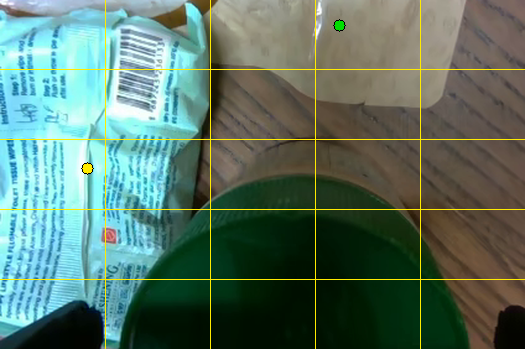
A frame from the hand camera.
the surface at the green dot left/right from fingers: 0.4 inches right
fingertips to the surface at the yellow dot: 2.8 inches left, 0.8 inches up and 1.9 inches forward
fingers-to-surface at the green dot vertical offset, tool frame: 2.5 inches up
